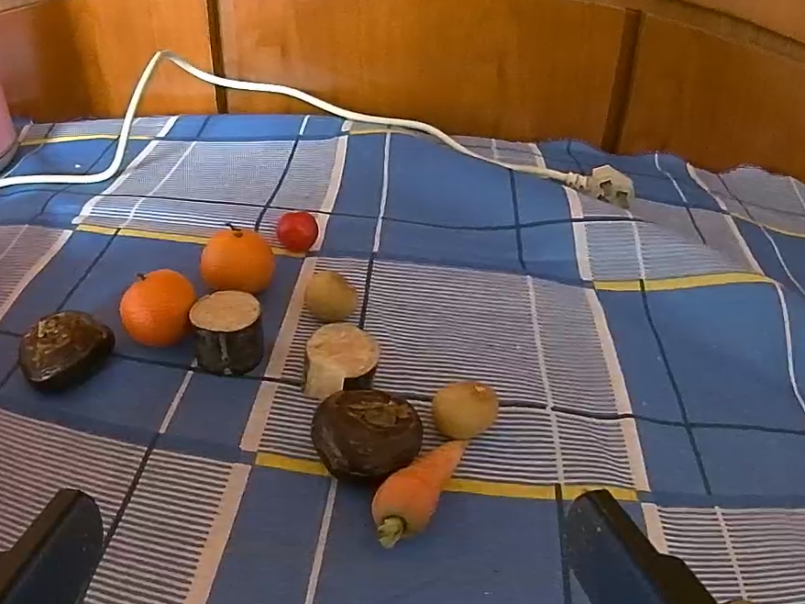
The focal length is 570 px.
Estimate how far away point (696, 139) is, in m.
0.452
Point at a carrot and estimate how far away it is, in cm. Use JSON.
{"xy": [402, 507], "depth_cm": 18.8}
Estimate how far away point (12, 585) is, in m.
0.070
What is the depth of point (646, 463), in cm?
21.7
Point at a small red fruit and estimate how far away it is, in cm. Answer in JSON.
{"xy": [296, 229], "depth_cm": 33.0}
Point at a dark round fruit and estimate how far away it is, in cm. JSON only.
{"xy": [368, 431], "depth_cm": 21.0}
